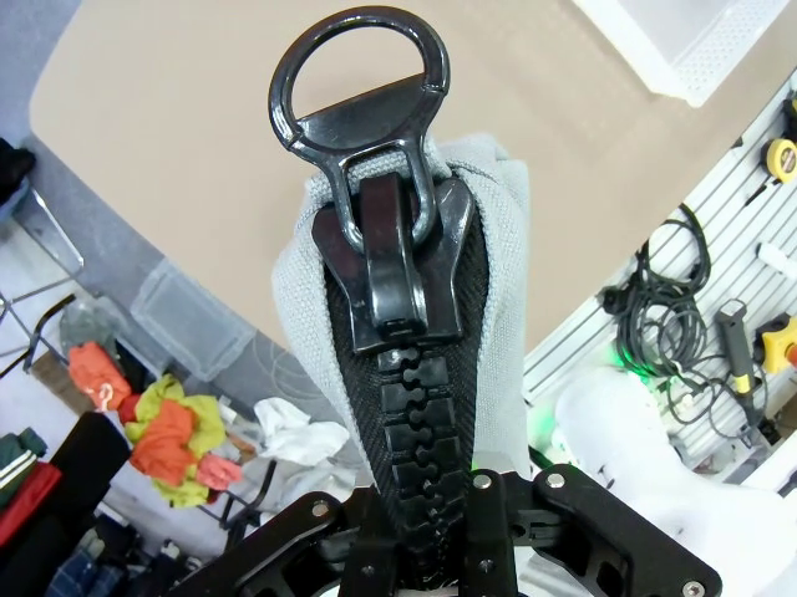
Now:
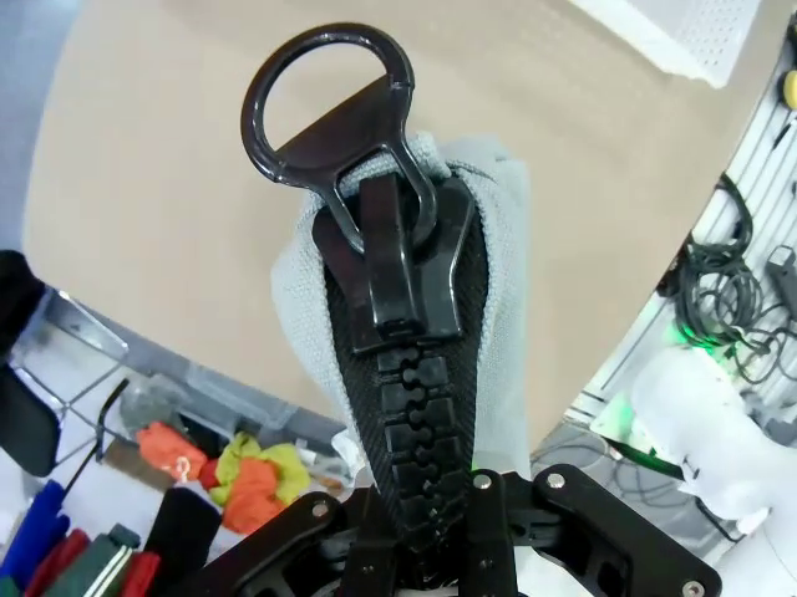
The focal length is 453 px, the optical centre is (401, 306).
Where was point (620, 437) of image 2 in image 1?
[537, 446]
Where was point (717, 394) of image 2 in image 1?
[644, 419]
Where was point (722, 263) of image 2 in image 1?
[673, 297]
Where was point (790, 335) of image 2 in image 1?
[726, 389]
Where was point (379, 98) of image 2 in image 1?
moved
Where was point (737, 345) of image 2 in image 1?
[673, 380]
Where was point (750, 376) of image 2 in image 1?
[679, 414]
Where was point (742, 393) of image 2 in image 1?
[669, 435]
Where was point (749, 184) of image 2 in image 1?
[714, 232]
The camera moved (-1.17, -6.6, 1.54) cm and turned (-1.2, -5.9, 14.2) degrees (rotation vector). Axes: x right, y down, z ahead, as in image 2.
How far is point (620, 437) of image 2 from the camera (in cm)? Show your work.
In image 1: (537, 446)
Lens distortion: too large to triangulate
Estimated depth ~ 62.7 cm
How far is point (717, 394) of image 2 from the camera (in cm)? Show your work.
In image 1: (644, 419)
Lens distortion: too large to triangulate
Estimated depth ~ 47.3 cm
